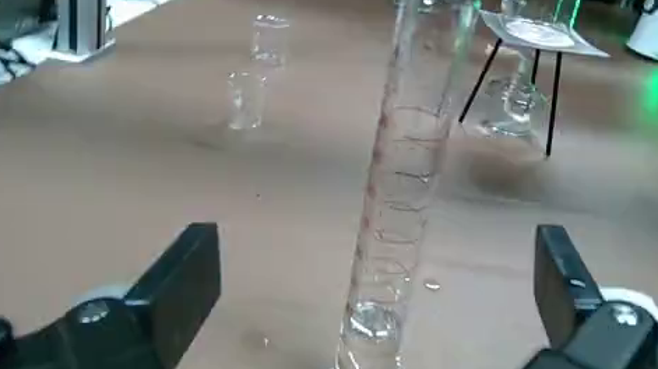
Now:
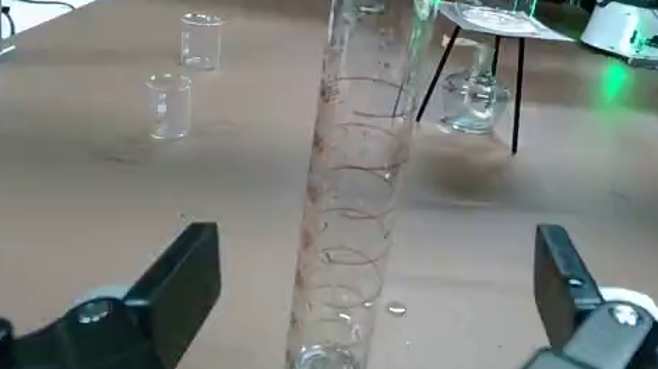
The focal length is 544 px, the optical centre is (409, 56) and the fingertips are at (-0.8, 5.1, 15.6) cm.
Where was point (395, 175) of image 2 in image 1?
[431, 179]
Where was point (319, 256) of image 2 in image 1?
[374, 235]
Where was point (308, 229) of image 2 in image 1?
[366, 216]
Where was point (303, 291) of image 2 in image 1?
[362, 260]
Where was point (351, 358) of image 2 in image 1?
[393, 314]
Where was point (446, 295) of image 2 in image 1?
[476, 277]
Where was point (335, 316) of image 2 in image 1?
[384, 282]
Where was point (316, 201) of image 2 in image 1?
[373, 197]
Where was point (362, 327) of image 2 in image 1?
[403, 293]
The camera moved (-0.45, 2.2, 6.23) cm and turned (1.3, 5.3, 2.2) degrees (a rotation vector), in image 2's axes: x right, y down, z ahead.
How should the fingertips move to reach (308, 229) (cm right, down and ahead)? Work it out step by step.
In image 1: (366, 216)
Lens distortion: small, but the shift is too small to rely on once the turn is undone
Depth: about 17.9 cm
Right of the camera = (x - centre x) * depth / focal length = (308 - 409) * 17.9 / 544 = -3.3 cm
Down from the camera = (y - centre y) * depth / focal length = (229 - 56) * 17.9 / 544 = 5.7 cm
From the fingertips = (right, down, depth) - fingertips = (-3.3, 5.7, 17.9) - (-0.8, 5.1, 15.6) = (-2.5, 0.6, 2.3) cm
Between the fingers? no
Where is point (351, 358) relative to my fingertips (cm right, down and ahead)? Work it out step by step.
In image 1: (393, 314)
Lens distortion: small
Without the rotation = (393, 314) rotated by (-1.3, -5.3, -2.2) degrees = (352, 332)
Disparity in y = 332 - 358 = -26 px
Pixels from centre = 332 - 56 = 276 px
Depth = (focal length * move down - pixels from centre * move ahead) / disparity = (544 * 2.2 - 276 * 6.23) / (-26) = (1196.8 - 1719.48) / (-26) = -522.68 / (-26) = 20.1 cm
Right of the camera = (x - centre x) * depth / focal length = (351 - 409) * 20.1 / 544 = -2.1 cm
Down from the camera = (y - centre y) * depth / focal length = (358 - 56) * 20.1 / 544 = 11.2 cm
From the fingertips = (right, down, depth) - fingertips = (-2.1, 11.2, 20.1) - (-0.8, 5.1, 15.6) = (-1.3, 6.1, 4.5) cm
Between the fingers? no
